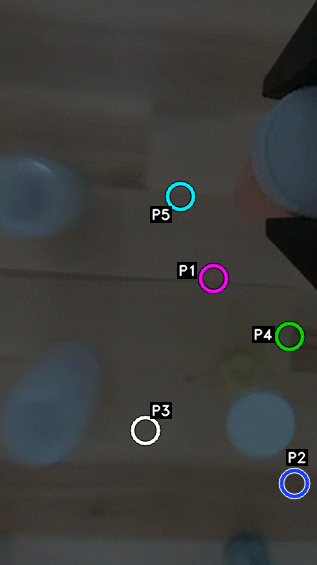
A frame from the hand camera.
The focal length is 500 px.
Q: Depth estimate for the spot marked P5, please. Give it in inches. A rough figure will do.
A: About 10 inches
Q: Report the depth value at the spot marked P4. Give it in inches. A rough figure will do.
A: About 10 inches
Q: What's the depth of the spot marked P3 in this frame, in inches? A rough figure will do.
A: About 10 inches
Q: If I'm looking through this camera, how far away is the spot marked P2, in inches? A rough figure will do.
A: About 11 inches
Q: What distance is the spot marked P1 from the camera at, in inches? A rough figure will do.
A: About 10 inches
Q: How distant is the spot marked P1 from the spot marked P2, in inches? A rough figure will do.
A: About 5 inches
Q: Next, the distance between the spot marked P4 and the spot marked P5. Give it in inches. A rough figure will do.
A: About 4 inches
